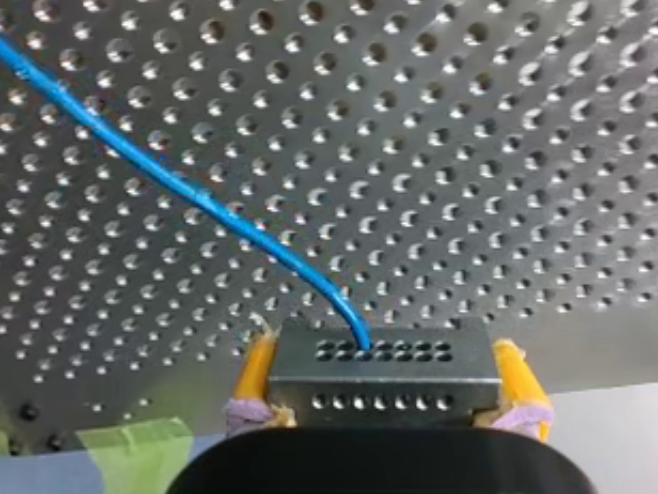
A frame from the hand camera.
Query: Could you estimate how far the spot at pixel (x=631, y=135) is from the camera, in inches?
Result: 10.6 inches.
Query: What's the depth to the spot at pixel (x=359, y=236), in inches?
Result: 12.2 inches.
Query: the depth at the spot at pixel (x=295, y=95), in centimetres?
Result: 27.1 centimetres.
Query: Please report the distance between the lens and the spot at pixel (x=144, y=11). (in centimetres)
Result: 25.7 centimetres.
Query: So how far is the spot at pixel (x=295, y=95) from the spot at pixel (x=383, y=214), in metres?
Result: 0.069 metres.
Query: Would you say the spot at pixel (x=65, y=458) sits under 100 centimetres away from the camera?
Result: Yep.
